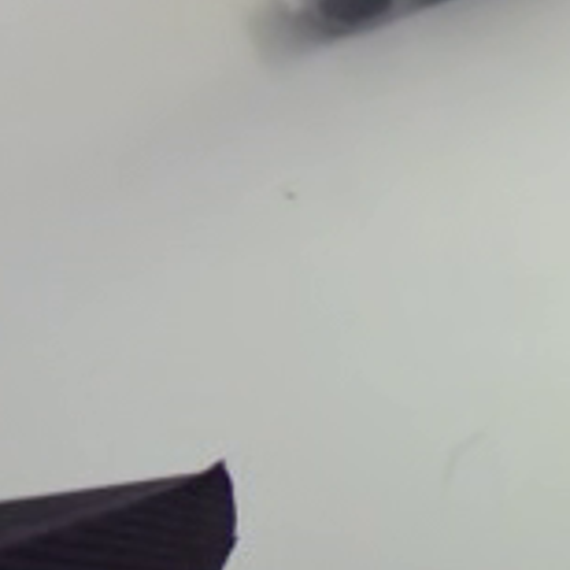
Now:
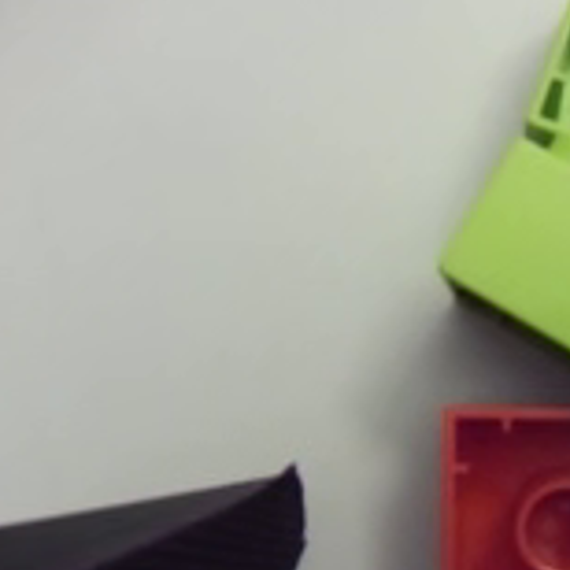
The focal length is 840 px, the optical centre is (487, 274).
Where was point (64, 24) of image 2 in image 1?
[533, 127]
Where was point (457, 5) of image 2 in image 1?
out of view
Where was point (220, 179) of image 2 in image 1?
out of view
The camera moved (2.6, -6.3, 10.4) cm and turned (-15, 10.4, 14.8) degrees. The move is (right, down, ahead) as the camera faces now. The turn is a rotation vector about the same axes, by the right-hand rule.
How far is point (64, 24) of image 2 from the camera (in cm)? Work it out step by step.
Same point in image 1: (533, 127)
Lens distortion: too large to triangulate
Depth by eye ≈ 13.7 cm
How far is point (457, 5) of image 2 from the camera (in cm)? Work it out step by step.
Same point in image 1: out of view, so can't triangulate
Depth by eye ≈ 13.6 cm
